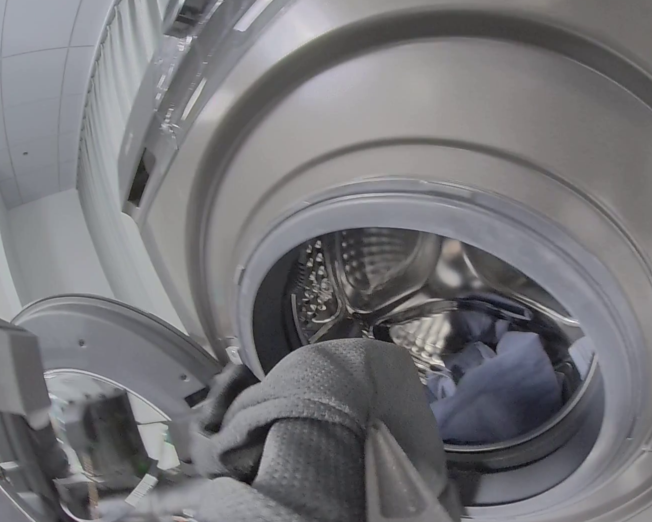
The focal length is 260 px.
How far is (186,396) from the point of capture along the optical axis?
0.248 m

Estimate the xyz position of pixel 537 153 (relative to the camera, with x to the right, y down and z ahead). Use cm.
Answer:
(7.8, -4.2, 7.5)

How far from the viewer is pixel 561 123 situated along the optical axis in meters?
0.065

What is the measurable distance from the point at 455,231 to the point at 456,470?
29.0cm

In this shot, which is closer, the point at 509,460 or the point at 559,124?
the point at 559,124

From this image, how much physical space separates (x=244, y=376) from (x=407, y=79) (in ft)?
0.963

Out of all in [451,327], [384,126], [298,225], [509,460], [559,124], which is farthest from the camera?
[451,327]

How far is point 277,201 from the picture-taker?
162 millimetres

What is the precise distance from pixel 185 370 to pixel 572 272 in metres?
0.325

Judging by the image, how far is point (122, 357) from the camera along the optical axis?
0.232 metres

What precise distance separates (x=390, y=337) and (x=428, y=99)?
499 millimetres

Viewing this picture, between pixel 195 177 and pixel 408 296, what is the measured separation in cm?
39.0

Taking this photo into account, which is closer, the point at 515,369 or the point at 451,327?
the point at 515,369

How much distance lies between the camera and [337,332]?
0.506 m

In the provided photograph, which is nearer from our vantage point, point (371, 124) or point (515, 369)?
point (371, 124)

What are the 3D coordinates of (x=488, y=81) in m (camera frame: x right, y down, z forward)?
(0.059, -0.068, 0.075)

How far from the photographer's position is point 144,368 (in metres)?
0.238

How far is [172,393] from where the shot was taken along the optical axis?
244 mm

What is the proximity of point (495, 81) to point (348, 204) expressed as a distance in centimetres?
8.2

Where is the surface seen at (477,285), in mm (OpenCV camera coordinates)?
(239, 36, 367)

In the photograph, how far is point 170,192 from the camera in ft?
0.723

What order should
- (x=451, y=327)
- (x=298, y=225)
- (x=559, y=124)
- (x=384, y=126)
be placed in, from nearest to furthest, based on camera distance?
(x=559, y=124)
(x=384, y=126)
(x=298, y=225)
(x=451, y=327)

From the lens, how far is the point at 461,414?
10.71 inches
